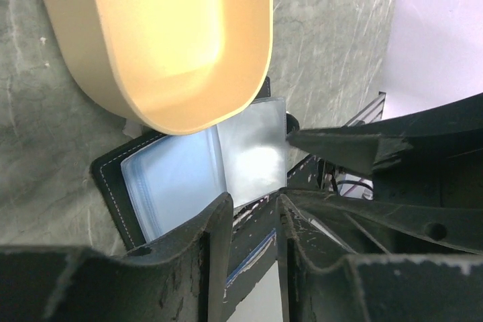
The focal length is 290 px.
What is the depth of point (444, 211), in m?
0.136
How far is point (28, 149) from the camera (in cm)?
12.1
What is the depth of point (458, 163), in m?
0.156
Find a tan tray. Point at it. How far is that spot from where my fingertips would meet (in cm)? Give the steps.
Where the fingertips would meet: at (253, 196), depth ≈ 14.9 cm
Tan tray: at (166, 58), depth ≈ 16.4 cm
Forward = object depth - fingertip depth = 16.4 - 14.9 = 1.5 cm
Right of the fingertips ≈ -5.0 cm
Down from the fingertips ≈ -7.7 cm
Distance = √(forward² + right² + down²) = √(1.5² + (-5.0)² + (-7.7)²) = 9.3 cm
